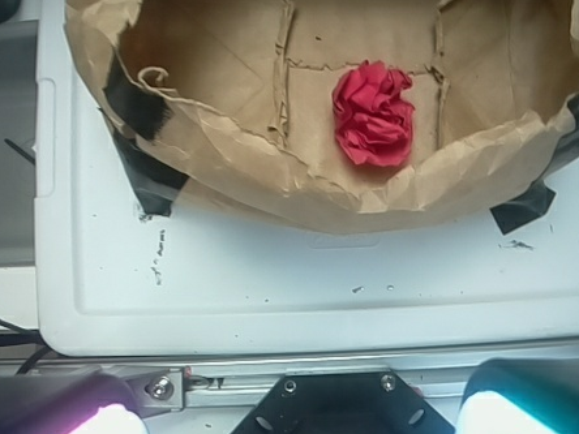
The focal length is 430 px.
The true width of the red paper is five centimetres.
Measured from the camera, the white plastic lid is twenty-eight centimetres away.
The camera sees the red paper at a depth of twenty-five centimetres.
